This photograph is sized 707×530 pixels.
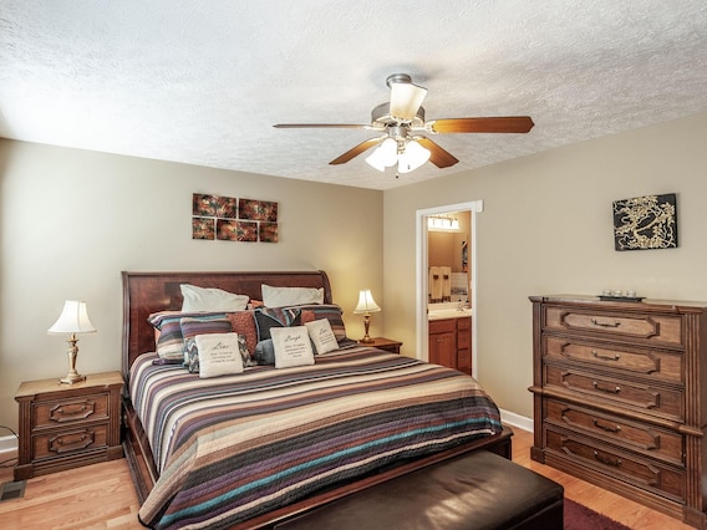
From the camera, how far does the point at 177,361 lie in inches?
120

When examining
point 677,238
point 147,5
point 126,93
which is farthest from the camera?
point 677,238

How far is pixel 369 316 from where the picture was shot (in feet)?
16.4

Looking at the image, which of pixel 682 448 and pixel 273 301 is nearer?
pixel 682 448

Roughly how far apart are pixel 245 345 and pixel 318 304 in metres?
1.10

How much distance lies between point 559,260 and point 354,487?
251 cm

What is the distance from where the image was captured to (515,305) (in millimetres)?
3921

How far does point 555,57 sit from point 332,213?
309 cm

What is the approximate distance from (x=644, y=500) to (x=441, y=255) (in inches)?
144

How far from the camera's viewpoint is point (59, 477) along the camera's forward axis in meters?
2.89

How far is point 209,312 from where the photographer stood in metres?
3.39

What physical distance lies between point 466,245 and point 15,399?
5077 mm

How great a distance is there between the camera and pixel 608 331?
2904 millimetres

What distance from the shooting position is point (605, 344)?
2922 millimetres

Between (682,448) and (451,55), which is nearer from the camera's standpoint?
(451,55)

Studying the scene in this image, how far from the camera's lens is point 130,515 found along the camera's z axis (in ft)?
8.06

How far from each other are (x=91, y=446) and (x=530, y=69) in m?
3.66

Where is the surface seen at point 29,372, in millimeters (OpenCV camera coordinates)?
(-2452, 814, 3245)

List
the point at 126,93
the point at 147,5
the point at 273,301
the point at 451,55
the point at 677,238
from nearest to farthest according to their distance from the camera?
the point at 147,5 → the point at 451,55 → the point at 126,93 → the point at 677,238 → the point at 273,301

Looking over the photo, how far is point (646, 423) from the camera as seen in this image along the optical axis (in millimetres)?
2727

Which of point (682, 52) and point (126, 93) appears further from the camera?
point (126, 93)

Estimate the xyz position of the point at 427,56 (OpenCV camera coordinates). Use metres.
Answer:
(0.33, -0.94, 1.99)

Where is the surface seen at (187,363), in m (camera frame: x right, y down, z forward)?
(-1.10, 0.65, 2.86)
